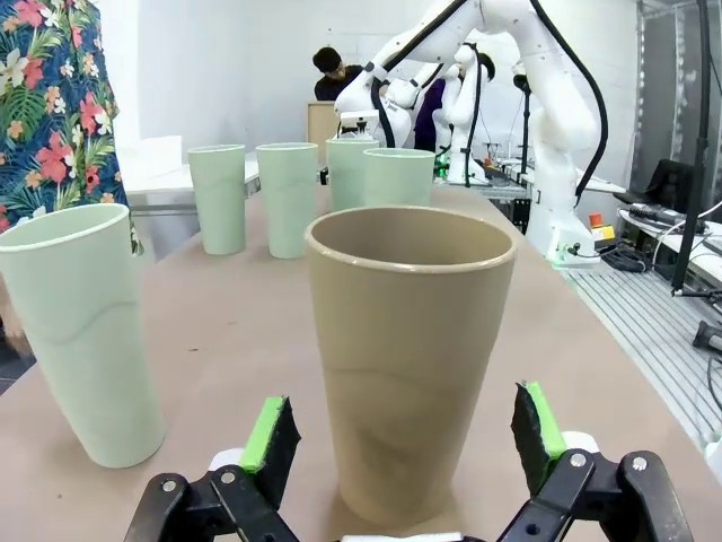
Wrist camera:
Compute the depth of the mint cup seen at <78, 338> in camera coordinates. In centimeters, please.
17.7 centimeters.
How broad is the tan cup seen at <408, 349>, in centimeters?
7.1 centimeters.
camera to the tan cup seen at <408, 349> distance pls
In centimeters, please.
14.2 centimeters.
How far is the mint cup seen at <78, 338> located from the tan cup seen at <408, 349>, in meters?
0.168 meters.
